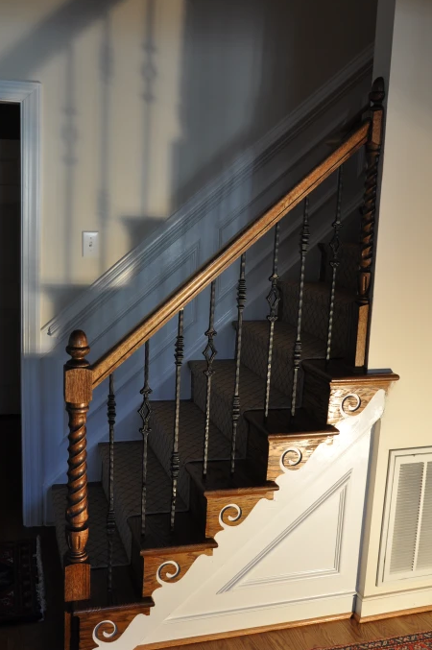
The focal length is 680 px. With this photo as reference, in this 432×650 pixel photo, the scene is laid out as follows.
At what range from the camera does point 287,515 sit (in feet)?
8.84

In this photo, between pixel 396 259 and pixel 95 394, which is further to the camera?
pixel 95 394

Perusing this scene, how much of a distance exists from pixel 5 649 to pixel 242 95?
2764mm

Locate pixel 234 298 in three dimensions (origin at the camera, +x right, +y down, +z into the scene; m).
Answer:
(0.10, -0.15, 3.70)

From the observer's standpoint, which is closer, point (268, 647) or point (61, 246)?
point (268, 647)

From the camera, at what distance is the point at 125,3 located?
10.8 feet

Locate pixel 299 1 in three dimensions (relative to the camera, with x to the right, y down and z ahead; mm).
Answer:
(435, -1693, 3548)

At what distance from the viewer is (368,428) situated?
272cm

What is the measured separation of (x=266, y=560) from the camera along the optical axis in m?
2.71

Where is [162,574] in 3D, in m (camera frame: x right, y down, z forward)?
(-0.20, 0.93, 2.54)

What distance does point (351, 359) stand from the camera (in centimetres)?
269

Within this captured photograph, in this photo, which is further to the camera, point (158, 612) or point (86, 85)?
point (86, 85)

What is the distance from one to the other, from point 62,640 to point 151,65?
8.62 feet

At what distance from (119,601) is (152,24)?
2.63m

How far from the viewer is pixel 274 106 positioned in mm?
3606

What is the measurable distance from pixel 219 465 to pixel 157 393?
0.98 m

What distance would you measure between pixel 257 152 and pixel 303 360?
132 cm

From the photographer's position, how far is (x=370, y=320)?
8.73 feet

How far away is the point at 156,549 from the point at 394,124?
180 centimetres

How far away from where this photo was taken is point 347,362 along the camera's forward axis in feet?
9.00

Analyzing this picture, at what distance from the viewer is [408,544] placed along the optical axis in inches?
113
